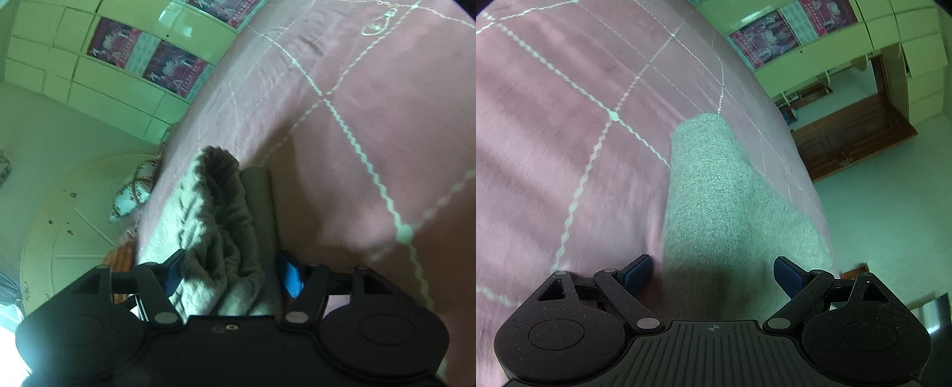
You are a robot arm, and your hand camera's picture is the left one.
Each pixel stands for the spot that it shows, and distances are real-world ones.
Q: Distance between the point at 146,101 and the point at 211,23 please
Tell me briefly.
A: Close to 3.0 ft.
Q: Let me know the depth of the point at 258,62. Tell me briefly.
A: I'd estimate 1.1 ft.
Q: What's the z-distance of the point at 211,23 from the camera? Tell me briefly.
A: Depth: 4.3 ft.
Q: Is the point at 146,101 more than 10 ft from where the picture was taken? Write 1 for yes and 0 for no.
A: 0
Q: Depth estimate for the point at 172,33, please. Tell me briefly.
A: Roughly 4.4 ft.
Q: Camera-to-point at 132,281 range? Tell me briefly.
A: 0.3 ft or so.
Q: How far does the point at 143,33 lie from the point of view of this shot? Tell me briefly.
A: 4.3 ft from the camera.
